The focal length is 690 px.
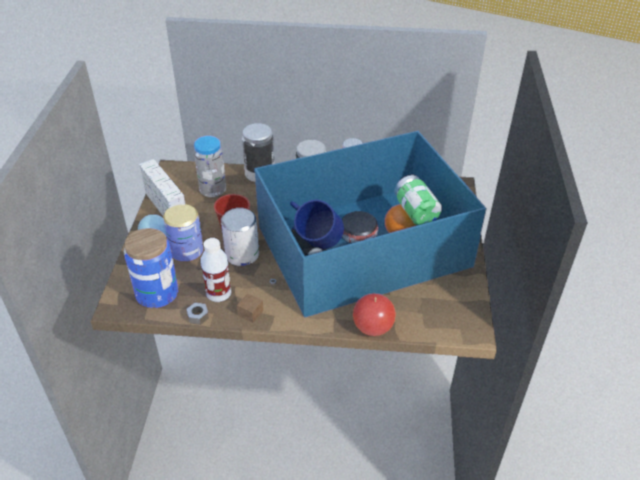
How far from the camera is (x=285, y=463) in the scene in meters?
2.192

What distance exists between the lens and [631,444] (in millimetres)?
2247

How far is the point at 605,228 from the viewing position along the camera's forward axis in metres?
3.019

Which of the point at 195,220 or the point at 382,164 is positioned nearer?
the point at 195,220

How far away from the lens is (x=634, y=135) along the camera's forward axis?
3.544 metres

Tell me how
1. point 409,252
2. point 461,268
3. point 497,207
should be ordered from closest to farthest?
point 409,252 → point 461,268 → point 497,207

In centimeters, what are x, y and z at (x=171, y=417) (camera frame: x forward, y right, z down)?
(231.3, -50.0, 59.7)

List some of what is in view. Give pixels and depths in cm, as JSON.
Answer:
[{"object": "can", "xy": [183, 232], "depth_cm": 146.1}]

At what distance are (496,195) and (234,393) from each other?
1167mm

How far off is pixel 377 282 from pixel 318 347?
115.8cm

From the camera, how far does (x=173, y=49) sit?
1860mm

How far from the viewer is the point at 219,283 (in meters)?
1.403

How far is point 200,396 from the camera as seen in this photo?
7.789 feet

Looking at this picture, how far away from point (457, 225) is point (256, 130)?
22.10 inches

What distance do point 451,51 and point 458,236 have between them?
0.612m

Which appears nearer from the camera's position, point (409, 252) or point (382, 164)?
point (409, 252)

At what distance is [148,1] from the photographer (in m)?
4.691

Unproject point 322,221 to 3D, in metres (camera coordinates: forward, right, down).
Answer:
(1.483, 0.005, -0.040)
